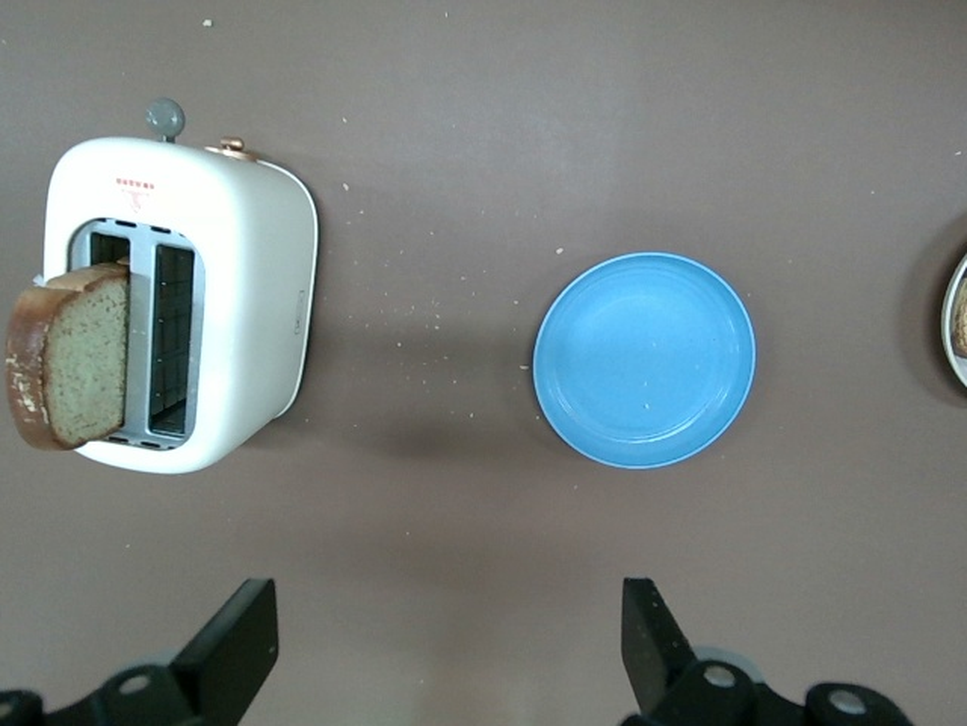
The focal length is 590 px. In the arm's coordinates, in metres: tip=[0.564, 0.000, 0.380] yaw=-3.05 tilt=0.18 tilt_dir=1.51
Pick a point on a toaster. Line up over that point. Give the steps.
Toaster: pixel (213, 226)
Where the gripper would land: (487, 326)
Offset right in the image ≈ -0.165 m
Offset up in the image ≈ 0.098 m
Image right, in the arm's axes = (cos(yaw), sin(yaw)) = (cos(-3.05), sin(-3.05)) = (-0.996, -0.091)
Image up, in the arm's axes = (-sin(yaw), cos(yaw)) = (0.091, -0.996)
Move = offset right * image right + offset up * image up = -0.165 * (-0.996, -0.091) + 0.098 * (0.091, -0.996) = (0.173, -0.083) m
Goal = tip + move = (0.564, 0.000) + (0.173, -0.083) = (0.737, -0.083) m
Length of the move = sqrt(0.173^2 + (-0.083)^2) = 0.192 m
Already lined up (within 0.02 m)? 0.192 >= 0.02, so no
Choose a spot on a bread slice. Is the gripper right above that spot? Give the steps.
Bread slice: pixel (68, 324)
Where the gripper would land: (487, 326)
Offset right in the image ≈ -0.231 m
Offset up in the image ≈ 0.047 m
Image right, in the arm's axes = (cos(yaw), sin(yaw)) = (cos(-3.05), sin(-3.05)) = (-0.996, -0.091)
Image up, in the arm's axes = (-sin(yaw), cos(yaw)) = (0.091, -0.996)
Move = offset right * image right + offset up * image up = -0.231 * (-0.996, -0.091) + 0.047 * (0.091, -0.996) = (0.234, -0.026) m
Goal = tip + move = (0.564, 0.000) + (0.234, -0.026) = (0.798, -0.026) m
Length of the move = sqrt(0.234^2 + (-0.026)^2) = 0.235 m
Lined up (within 0.02 m)? 0.235 >= 0.02, so no
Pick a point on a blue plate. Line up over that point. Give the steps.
Blue plate: pixel (645, 344)
Where the gripper would land: (487, 326)
Offset right in the image ≈ 0.145 m
Offset up in the image ≈ -0.017 m
Image right, in the arm's axes = (cos(yaw), sin(yaw)) = (cos(-3.05), sin(-3.05)) = (-0.996, -0.091)
Image up, in the arm's axes = (-sin(yaw), cos(yaw)) = (0.091, -0.996)
Move = offset right * image right + offset up * image up = 0.145 * (-0.996, -0.091) + (-0.017) * (0.091, -0.996) = (-0.146, 0.004) m
Goal = tip + move = (0.564, 0.000) + (-0.146, 0.004) = (0.418, 0.004) m
Length of the move = sqrt((-0.146)^2 + 0.004^2) = 0.146 m
Already lined up (within 0.02 m)? 0.146 >= 0.02, so no
